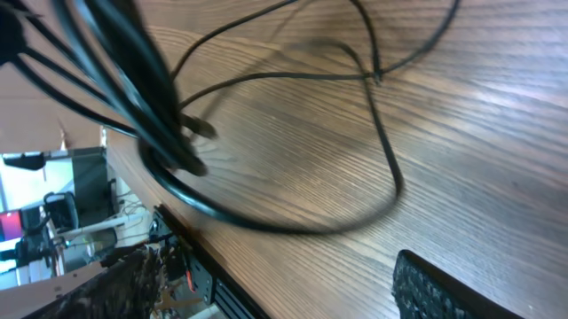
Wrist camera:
**Checking: how far is pixel (345,36) from my camera right now?**
Close to 274 mm.

**how far is pixel (341,19) from pixel (218,298) in real life**
approx 453 mm

**Tell me how far it is between pixel (295,77) and pixel (122,196).**
Just about 4010 mm.

**Work out how far pixel (446,58) is from the camera's viewpoint.**
Somewhere near 217 mm.

**What depth would a depth sensor at the camera report for pixel (122,196)?**
Around 3708 mm.

